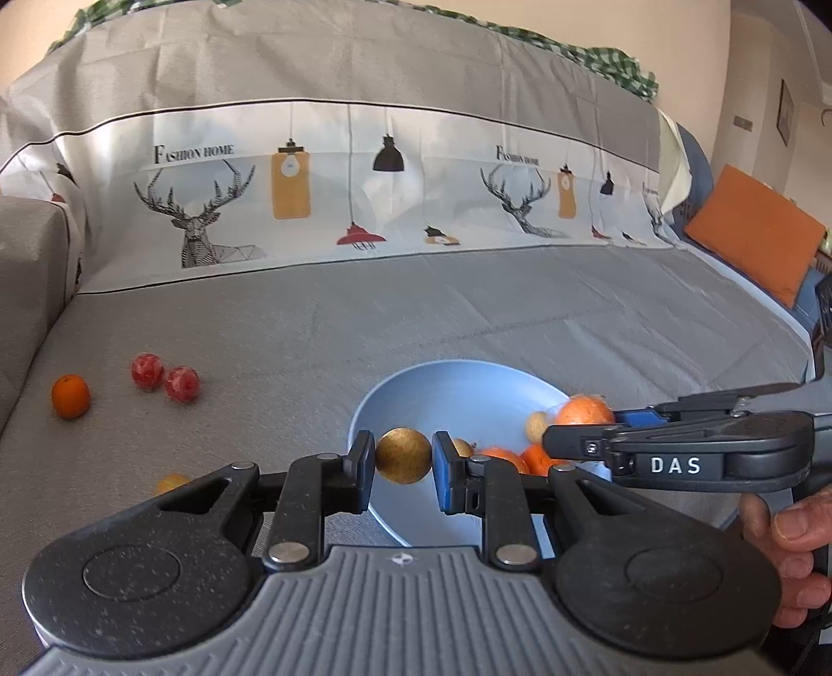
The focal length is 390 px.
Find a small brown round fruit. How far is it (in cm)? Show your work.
Position in the image: (403, 451)
Edge pixels: (403, 428), (403, 484)
Span in pixels = 484 - 428 = 56 px
Real span: about 2.1 cm
Depth = focal length * real span / span in pixels = 390 * 2.1 / 56 = 14.6 cm
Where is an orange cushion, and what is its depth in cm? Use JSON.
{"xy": [723, 224], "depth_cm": 102.7}
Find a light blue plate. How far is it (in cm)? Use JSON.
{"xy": [481, 402], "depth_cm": 33.3}
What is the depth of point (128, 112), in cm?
38.3
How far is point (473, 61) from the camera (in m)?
0.606
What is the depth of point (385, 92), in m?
0.564
